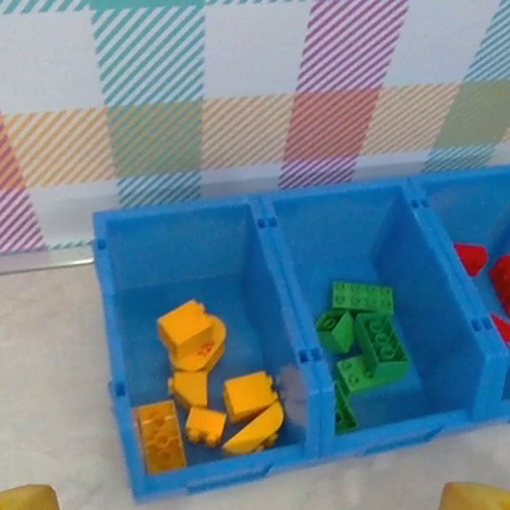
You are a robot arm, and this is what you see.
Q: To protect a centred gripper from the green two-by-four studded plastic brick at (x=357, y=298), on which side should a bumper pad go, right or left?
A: right
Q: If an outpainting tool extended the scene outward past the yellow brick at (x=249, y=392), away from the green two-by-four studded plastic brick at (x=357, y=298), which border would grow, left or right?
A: left
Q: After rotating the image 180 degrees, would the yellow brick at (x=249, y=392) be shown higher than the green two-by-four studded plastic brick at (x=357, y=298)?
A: yes
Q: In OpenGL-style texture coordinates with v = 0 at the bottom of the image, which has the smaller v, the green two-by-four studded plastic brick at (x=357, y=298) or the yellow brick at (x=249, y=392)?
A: the yellow brick
